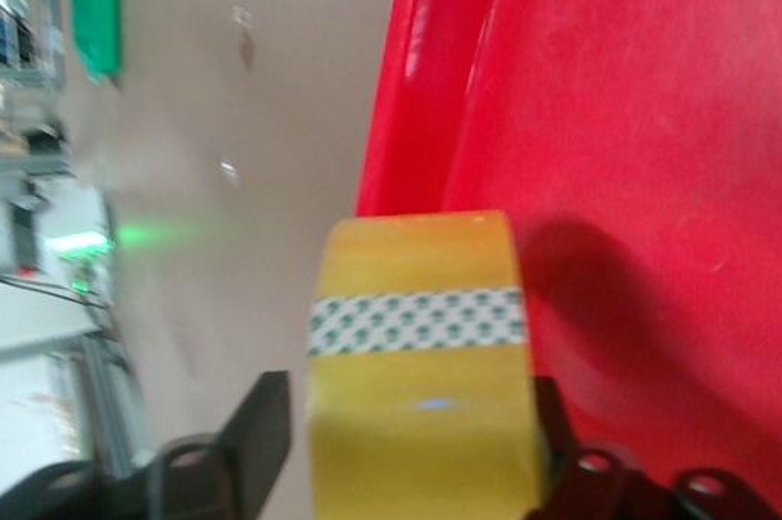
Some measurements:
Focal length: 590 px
Q1. How far away does the tape at pixel <418, 340> sit from the point where this was shot? Roughly is fine.
A1. 0.13m

Q2. you need to point at the tape at pixel <418, 340> - up or down in your camera picture?
A2. up

